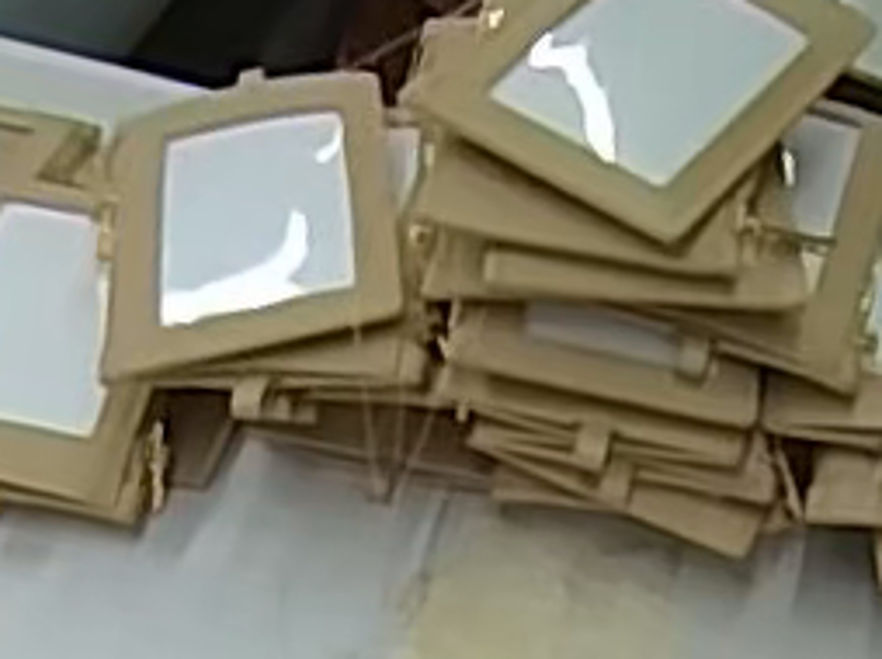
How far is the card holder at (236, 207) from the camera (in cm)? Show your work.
Opposite edges: (253, 73), (253, 352)
Real size ≈ 7.1 cm
Size in pixels = 352 - 73 = 279 px
Focal length ≈ 1950 px
Distance = focal length × real size / size in pixels = 1950 × 7.1 / 279 = 49.6 cm
